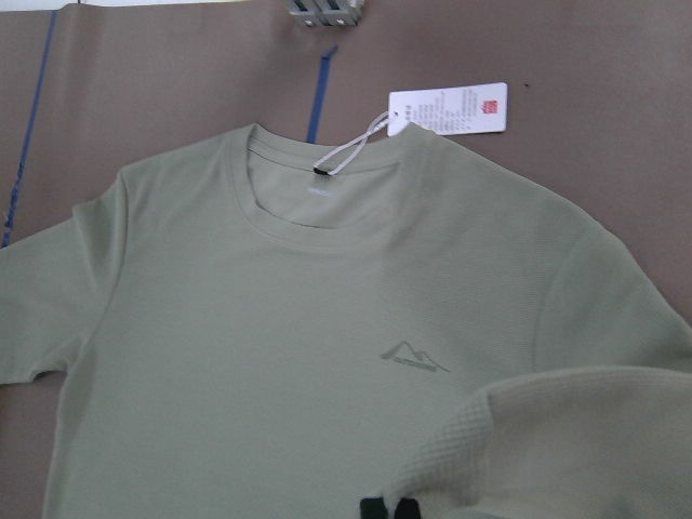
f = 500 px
**What depth does the camera see pixel column 289, row 292 at in mm?**
Relative to the camera, pixel column 289, row 292 sits at a depth of 463 mm.

**For this image, determine the depth of pixel column 101, row 47. Give it in mm.**
From the lens, pixel column 101, row 47 is about 590 mm away.

**Given pixel column 152, row 417 and pixel column 572, row 164, return the one farther from the camera.**
Measured from the camera, the farther of pixel column 152, row 417 and pixel column 572, row 164 is pixel column 152, row 417.

**Measure pixel column 572, row 164 to pixel column 289, row 292, straight line. Give it in mm.**
distance from pixel column 572, row 164 to pixel column 289, row 292 is roughly 262 mm

**How much distance separates the camera from pixel column 591, row 267 in mm?**
The z-distance from the camera to pixel column 591, row 267 is 372 mm.

**Based on this photo, what's the distance between pixel column 152, row 417 and pixel column 145, row 314 in mm?**
Taking depth into account, pixel column 152, row 417 and pixel column 145, row 314 are 105 mm apart.

**How far does pixel column 145, row 314 lie from the point of view of this shot in mm?**
Seen from the camera, pixel column 145, row 314 lies at a depth of 521 mm.

**Looking at this photo, what's the depth of pixel column 429, row 276 in mm?**
Seen from the camera, pixel column 429, row 276 lies at a depth of 416 mm.

